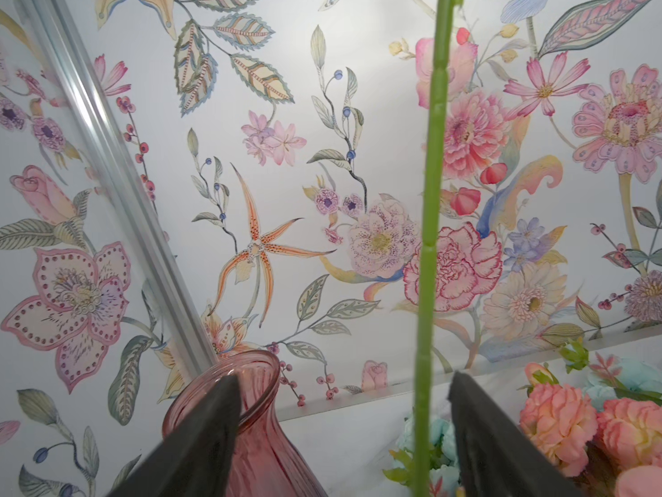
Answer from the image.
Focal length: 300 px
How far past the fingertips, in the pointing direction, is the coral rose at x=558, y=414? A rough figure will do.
0.09 m.
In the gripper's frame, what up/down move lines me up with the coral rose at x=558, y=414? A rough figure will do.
Down: 0.16 m.
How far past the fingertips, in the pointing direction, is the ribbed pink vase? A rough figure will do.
0.08 m.
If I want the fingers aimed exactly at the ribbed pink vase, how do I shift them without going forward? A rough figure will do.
Left: 0.06 m and down: 0.20 m.
